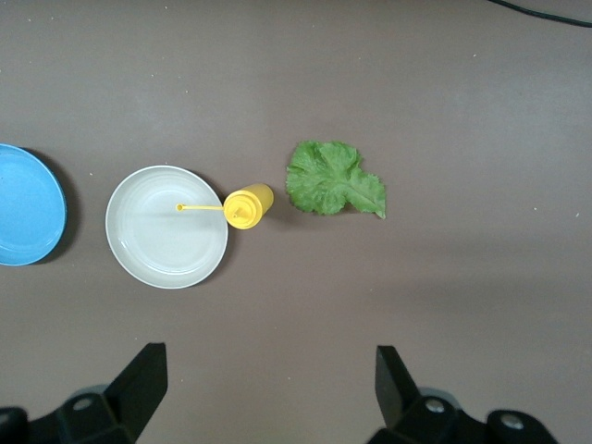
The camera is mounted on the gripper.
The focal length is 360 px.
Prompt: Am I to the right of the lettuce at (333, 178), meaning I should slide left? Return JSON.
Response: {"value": false}

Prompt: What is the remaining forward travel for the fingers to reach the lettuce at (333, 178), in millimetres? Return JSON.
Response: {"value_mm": 394}

